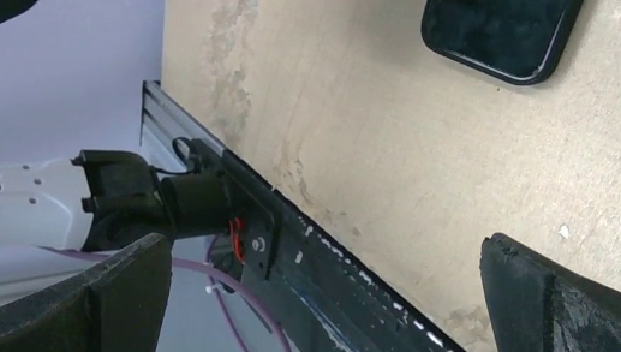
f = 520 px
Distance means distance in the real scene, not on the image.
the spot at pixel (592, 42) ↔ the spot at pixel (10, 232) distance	16 in
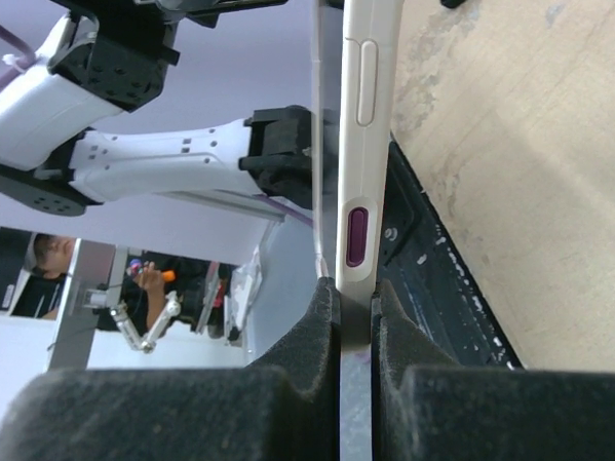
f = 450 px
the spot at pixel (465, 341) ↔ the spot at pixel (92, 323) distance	46 in
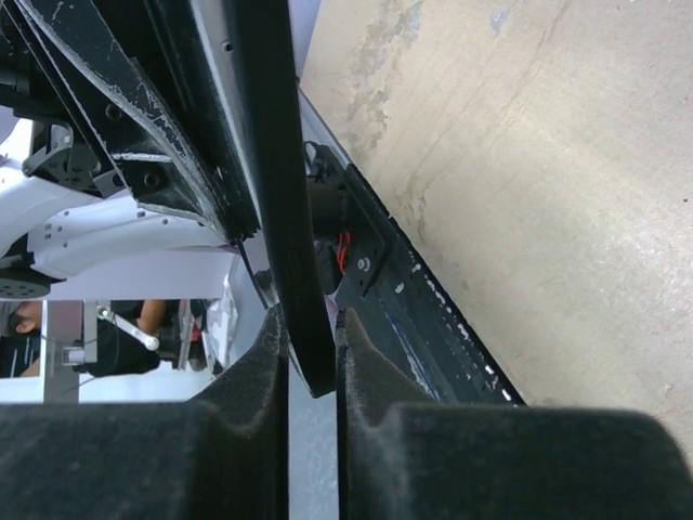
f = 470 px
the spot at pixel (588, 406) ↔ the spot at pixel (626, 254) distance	4 in
